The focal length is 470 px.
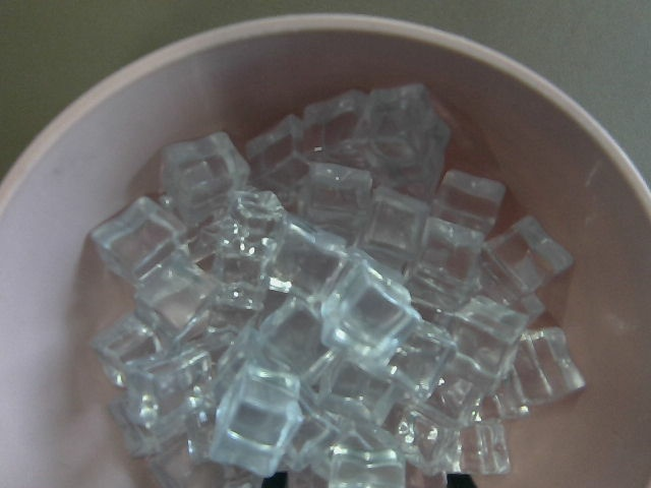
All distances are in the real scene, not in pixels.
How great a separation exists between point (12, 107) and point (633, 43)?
0.891ft

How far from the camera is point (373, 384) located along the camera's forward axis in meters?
0.167

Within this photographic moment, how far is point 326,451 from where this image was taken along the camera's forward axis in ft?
0.550

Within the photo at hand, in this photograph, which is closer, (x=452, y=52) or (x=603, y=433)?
(x=452, y=52)

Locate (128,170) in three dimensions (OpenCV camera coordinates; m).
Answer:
(-0.065, -0.024, 0.153)

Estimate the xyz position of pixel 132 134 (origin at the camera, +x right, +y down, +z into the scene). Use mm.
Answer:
(-56, -31, 135)

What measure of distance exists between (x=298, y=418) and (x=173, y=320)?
57mm

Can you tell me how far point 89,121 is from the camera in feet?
0.376

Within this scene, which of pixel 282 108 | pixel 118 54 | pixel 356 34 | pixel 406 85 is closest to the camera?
pixel 356 34

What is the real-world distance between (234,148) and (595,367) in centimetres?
14.6

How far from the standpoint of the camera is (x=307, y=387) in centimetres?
16.5

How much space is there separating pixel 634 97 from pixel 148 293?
8.73 inches

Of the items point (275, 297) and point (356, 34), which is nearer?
point (356, 34)

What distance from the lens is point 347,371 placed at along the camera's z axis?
0.540 ft

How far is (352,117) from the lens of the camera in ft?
0.503

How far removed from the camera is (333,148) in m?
0.160

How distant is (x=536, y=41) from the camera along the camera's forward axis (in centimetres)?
20.4

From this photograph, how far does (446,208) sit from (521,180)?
26 mm

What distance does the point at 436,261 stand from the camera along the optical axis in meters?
0.164

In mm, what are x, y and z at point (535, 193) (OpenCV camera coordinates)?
(70, -16, 158)

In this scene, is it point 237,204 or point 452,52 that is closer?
point 452,52

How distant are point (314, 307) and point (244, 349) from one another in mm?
29

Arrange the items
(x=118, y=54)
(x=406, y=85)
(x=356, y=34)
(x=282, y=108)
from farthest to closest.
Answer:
(x=118, y=54)
(x=282, y=108)
(x=406, y=85)
(x=356, y=34)
